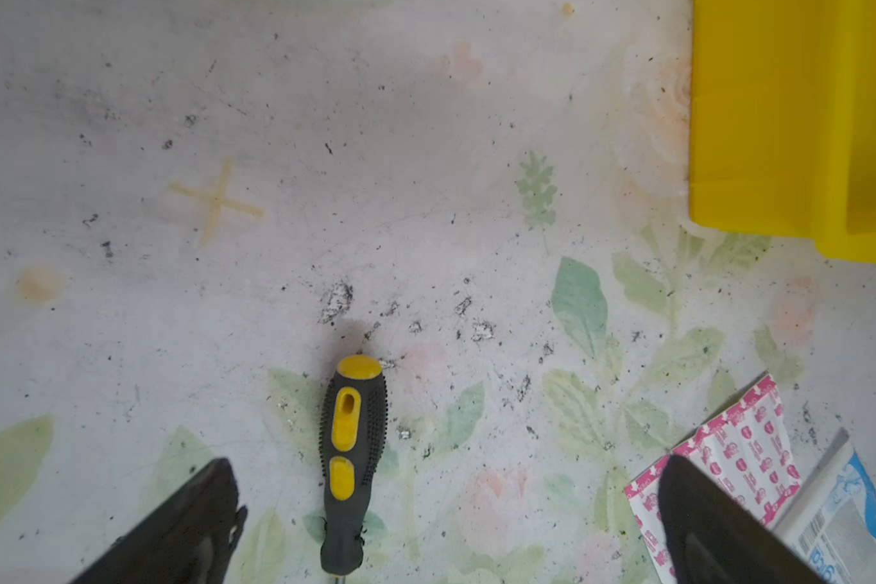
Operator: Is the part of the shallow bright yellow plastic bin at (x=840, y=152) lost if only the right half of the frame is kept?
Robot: no
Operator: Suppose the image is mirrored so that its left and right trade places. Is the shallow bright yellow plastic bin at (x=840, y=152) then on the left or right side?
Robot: left
